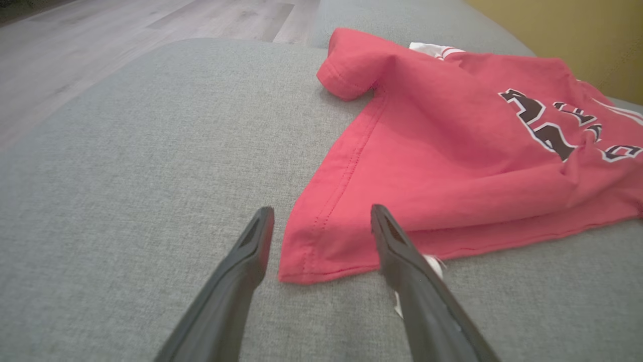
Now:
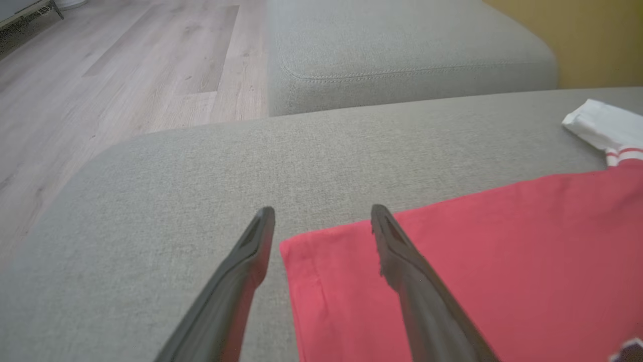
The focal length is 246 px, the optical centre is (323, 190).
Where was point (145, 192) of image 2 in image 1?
[216, 51]
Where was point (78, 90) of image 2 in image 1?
[139, 37]
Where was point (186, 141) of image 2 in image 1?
[246, 39]
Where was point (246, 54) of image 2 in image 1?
[291, 42]
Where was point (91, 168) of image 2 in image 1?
[175, 40]
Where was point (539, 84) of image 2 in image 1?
hidden
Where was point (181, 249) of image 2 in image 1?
[237, 72]
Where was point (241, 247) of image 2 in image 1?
on the gripper
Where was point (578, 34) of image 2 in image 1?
[570, 58]
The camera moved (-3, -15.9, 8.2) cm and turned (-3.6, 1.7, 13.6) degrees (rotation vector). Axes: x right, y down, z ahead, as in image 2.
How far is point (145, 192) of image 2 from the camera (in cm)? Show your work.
In image 1: (216, 51)
Lens distortion: small
With the camera's turn undone = (216, 51) rotated by (3.6, -1.7, -13.6) degrees = (170, 60)
Disparity in y = 60 - 192 = -132 px
Pixels from centre = 60 - 190 = -130 px
Depth = (focal length · move down - pixels from centre · move ahead) / disparity = (246 · (-15.9) - (-130) · 8.2) / (-132) = (-3911.4 - (-1066)) / (-132) = -2845.4 / (-132) = 21.6 cm
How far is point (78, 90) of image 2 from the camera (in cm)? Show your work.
In image 1: (139, 37)
Lens distortion: too large to triangulate
Depth ≈ 106.8 cm
